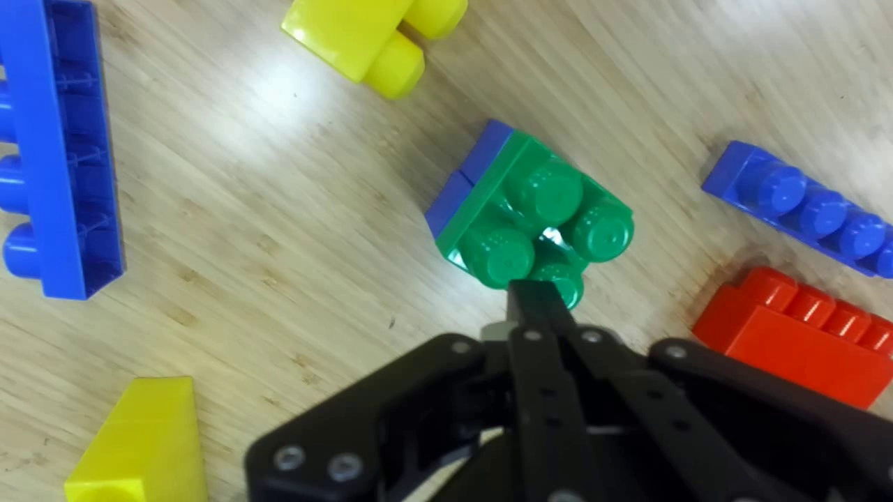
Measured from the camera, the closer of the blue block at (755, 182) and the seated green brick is the seated green brick.
